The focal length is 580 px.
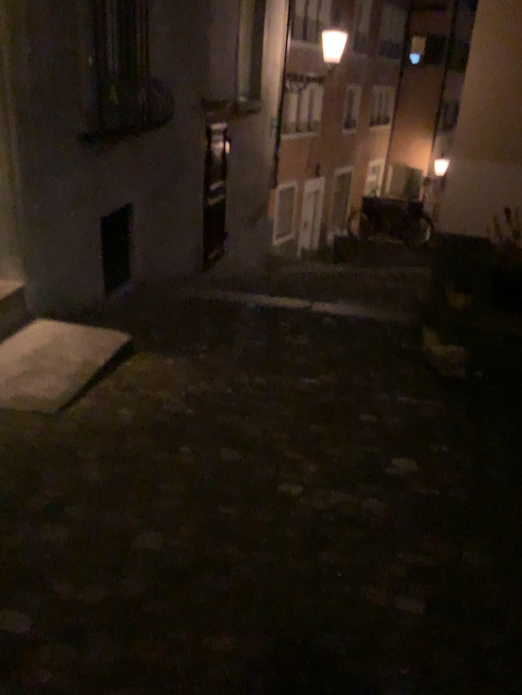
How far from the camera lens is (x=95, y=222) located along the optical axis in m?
4.40

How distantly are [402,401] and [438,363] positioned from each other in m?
0.69

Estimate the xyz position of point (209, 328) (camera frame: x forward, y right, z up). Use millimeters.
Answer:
(4324, -375, 85)

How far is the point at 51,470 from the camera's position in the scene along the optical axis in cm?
226

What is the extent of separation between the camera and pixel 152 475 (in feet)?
7.58

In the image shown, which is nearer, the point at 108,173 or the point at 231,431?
the point at 231,431

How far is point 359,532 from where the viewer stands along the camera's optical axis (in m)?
2.10

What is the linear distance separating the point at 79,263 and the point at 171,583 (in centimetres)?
294

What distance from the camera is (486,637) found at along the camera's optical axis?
66.8 inches

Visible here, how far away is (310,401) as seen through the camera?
3.19 m

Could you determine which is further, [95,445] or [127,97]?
[127,97]

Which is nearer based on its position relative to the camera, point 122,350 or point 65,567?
point 65,567

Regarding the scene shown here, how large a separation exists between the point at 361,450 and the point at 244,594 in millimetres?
1112

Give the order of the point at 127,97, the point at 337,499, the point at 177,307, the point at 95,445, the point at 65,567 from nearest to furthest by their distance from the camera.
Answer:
the point at 65,567 → the point at 337,499 → the point at 95,445 → the point at 127,97 → the point at 177,307

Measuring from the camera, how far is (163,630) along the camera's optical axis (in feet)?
5.20

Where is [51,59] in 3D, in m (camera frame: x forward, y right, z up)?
(3.50, -1.25, 1.68)

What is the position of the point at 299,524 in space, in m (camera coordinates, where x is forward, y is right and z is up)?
(2.10, 0.14, -0.66)

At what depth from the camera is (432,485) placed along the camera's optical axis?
2.46 meters

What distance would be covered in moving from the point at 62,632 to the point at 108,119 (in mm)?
3605

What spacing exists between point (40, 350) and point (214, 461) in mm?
1386

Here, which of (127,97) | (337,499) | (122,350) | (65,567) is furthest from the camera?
(127,97)

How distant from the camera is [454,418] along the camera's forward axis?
3148 mm

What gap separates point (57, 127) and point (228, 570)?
299cm
